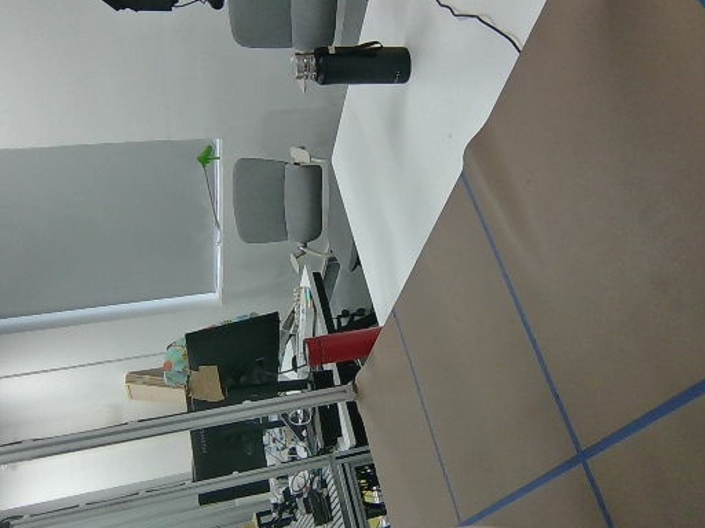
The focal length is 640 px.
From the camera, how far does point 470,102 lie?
1.03 meters

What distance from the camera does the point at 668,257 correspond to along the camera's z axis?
1.714 feet

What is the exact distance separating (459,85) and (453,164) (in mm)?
133

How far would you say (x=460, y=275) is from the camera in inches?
35.65

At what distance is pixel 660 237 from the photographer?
1.733ft

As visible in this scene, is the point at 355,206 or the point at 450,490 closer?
the point at 450,490

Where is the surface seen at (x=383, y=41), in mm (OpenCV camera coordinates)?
(67, -478, 1369)

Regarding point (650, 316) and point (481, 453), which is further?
point (481, 453)

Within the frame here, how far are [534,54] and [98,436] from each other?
3.833 ft

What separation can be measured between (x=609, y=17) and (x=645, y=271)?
229 mm

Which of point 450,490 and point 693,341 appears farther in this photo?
point 450,490

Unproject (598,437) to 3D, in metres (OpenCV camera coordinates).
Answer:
(0.253, 0.179, 0.642)

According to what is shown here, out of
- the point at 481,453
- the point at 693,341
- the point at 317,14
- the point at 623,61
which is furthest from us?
the point at 317,14

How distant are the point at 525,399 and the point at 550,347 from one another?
0.10 meters

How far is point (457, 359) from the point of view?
0.95 meters

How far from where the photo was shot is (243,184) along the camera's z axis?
10.101 feet

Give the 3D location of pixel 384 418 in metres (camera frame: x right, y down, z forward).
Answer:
(0.068, 0.323, 1.324)

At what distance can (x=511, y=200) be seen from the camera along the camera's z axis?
74.9cm

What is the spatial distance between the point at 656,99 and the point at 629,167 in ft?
0.21

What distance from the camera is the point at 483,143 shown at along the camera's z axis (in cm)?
79.0

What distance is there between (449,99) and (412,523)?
80.8cm

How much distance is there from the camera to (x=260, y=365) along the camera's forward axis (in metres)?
2.32

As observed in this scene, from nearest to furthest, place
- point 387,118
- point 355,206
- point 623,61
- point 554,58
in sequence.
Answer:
point 623,61
point 554,58
point 387,118
point 355,206
